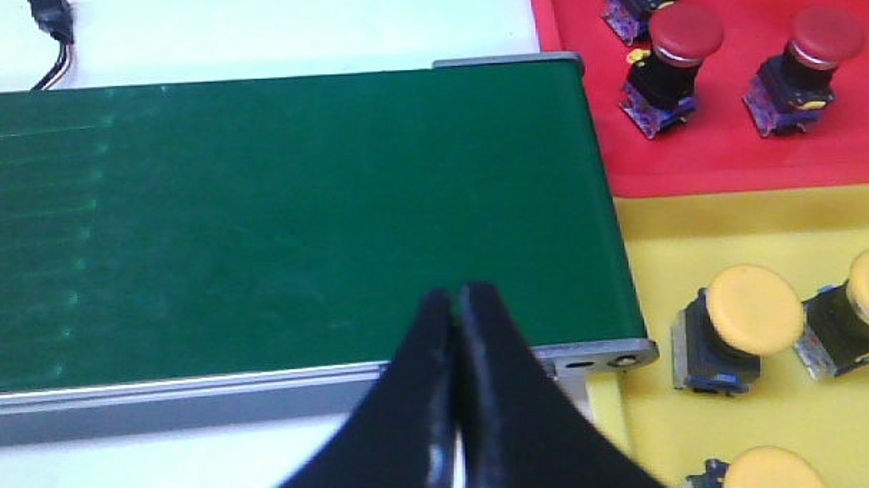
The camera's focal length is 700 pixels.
> Looking at the gripper, is the yellow-capped button near (755, 309) off to its left or its right? Reply in plain English.
right
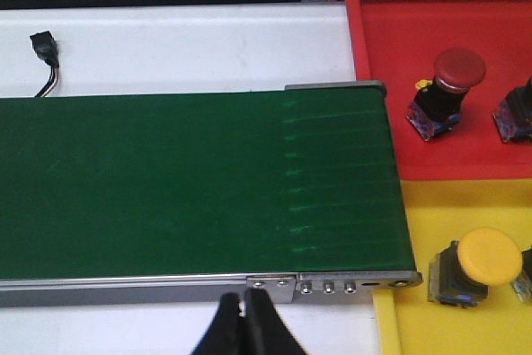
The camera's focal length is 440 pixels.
> Looking at the gripper, is the yellow-capped button near (489, 255) off to its left or its right? Reply in plain English.
right
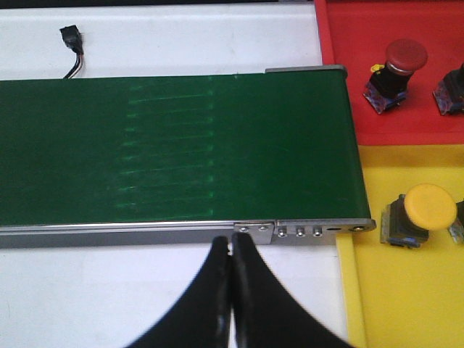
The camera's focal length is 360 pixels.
> Looking at the gripper, is the yellow tray near (404, 296) off to its left or its right? Reply in plain English.
right
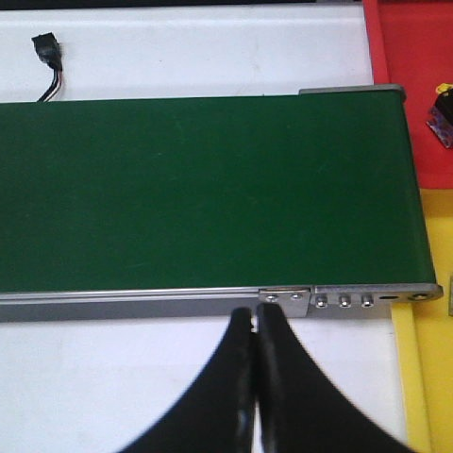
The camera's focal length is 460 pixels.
> Looking at the gripper, is the small black connector near (47, 49) off to its left or its right? Reply in plain English.
left
